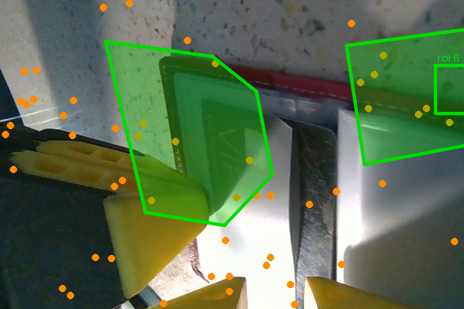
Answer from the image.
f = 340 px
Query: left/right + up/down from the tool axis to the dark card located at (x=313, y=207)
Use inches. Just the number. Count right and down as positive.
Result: 0.4, -0.8
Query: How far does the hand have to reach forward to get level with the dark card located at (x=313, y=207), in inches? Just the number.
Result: 0.4
